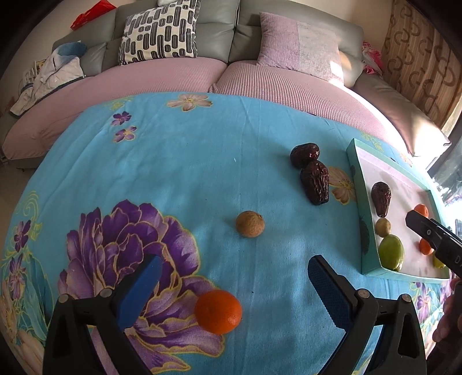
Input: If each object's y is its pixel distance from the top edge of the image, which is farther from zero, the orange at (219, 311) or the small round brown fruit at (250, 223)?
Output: the orange
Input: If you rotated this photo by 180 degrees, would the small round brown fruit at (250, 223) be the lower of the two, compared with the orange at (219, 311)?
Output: yes
